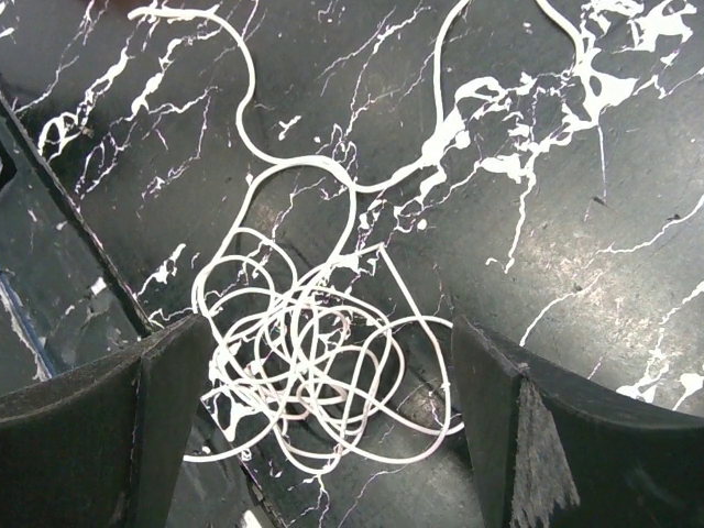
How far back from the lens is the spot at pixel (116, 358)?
Roughly 0.11 meters.
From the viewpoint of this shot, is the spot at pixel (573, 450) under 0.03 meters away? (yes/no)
no
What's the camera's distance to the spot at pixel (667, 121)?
It's roughly 0.19 meters from the lens.
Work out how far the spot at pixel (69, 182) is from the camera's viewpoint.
The depth is 0.30 meters.
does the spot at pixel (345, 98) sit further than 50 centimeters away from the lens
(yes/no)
no
